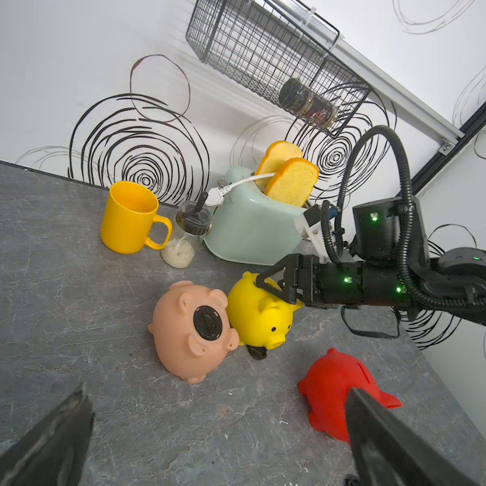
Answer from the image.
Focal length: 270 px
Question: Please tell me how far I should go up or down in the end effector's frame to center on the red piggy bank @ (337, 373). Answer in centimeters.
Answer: The up/down move of the end effector in its own frame that lines it up with the red piggy bank @ (337, 373) is 25.3 centimeters down.

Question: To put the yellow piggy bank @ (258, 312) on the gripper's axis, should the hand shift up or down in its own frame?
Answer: For pointing at the yellow piggy bank @ (258, 312), the required vertical shift in the gripper frame is down.

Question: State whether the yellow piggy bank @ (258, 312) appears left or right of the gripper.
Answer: For alignment with the yellow piggy bank @ (258, 312), the direction of travel is right.

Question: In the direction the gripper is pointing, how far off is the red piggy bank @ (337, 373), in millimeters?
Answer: The approach-axis offset between the TCP and the red piggy bank @ (337, 373) is 217 millimeters.

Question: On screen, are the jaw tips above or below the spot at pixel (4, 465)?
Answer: In the picture, the jaw tips are above the spot at pixel (4, 465).

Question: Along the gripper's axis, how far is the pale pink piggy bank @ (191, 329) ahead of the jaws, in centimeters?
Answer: The approach depth from the fingertips to the pale pink piggy bank @ (191, 329) is about 19.0 centimeters.

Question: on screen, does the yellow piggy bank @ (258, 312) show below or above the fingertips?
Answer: In the photo, the yellow piggy bank @ (258, 312) is above the fingertips.

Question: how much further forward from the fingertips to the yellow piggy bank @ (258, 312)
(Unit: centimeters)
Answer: The approach depth from the fingertips to the yellow piggy bank @ (258, 312) is about 27.3 centimeters.

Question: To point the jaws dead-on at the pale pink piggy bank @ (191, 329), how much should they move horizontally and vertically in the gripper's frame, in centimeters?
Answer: The in-plane displacement from the gripper axis to the pale pink piggy bank @ (191, 329) amounts to 3.1 centimeters to the left and 14.7 centimeters down.

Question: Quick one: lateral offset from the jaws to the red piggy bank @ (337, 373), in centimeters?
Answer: The left/right displacement of the red piggy bank @ (337, 373) relative to the tool tip is 17.8 centimeters to the right.

